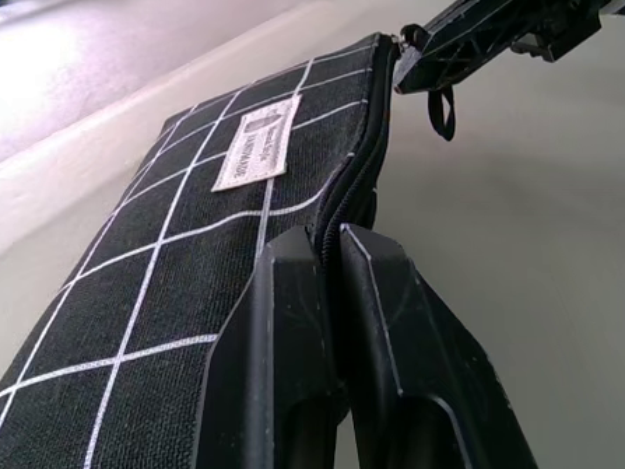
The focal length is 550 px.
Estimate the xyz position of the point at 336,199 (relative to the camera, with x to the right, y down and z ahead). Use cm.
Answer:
(0.6, -0.8, 13.1)

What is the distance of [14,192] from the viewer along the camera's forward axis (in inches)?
8.92

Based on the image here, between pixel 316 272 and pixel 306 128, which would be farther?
pixel 306 128

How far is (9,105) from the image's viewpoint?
0.959 ft

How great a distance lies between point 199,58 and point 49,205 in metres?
0.184

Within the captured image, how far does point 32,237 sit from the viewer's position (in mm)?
205

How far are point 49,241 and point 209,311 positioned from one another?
109 millimetres

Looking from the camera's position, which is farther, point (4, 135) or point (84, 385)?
point (4, 135)

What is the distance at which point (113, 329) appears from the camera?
13.9cm

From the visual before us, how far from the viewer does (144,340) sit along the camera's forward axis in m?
0.130

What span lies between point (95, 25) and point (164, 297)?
0.352m

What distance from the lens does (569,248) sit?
0.221 m

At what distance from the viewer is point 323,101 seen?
0.622 ft

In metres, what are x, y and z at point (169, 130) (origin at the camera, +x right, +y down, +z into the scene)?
(-0.067, -0.049, 0.255)

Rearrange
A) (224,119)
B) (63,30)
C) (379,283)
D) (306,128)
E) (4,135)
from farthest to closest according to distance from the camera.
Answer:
1. (63,30)
2. (4,135)
3. (224,119)
4. (306,128)
5. (379,283)

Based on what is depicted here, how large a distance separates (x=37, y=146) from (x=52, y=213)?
0.061 m

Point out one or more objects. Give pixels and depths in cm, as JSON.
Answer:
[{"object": "small white label", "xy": [250, 149], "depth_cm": 18.4}]

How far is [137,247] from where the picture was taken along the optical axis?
0.543 feet
